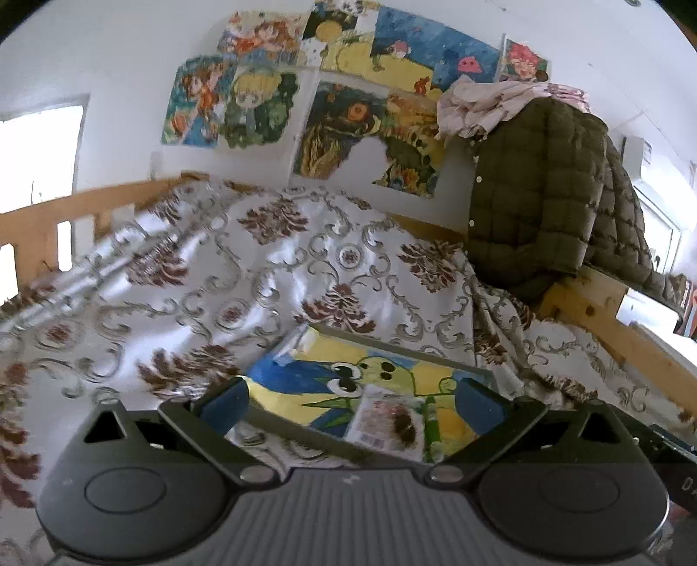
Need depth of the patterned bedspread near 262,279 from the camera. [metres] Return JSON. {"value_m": 0.612}
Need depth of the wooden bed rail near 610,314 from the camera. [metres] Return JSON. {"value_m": 0.534}
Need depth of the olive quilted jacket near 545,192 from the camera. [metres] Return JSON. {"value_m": 0.712}
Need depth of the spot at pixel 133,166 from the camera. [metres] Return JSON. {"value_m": 1.003}
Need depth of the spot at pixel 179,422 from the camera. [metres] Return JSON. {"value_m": 0.076}
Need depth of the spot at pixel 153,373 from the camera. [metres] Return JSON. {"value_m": 0.352}
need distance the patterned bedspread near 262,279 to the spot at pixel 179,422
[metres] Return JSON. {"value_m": 0.557}
